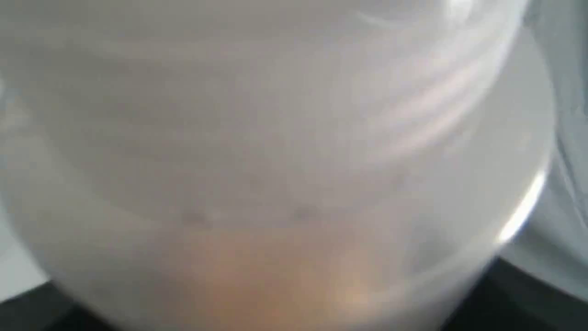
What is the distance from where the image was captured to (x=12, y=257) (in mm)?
240

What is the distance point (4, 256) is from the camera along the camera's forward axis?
9.39 inches
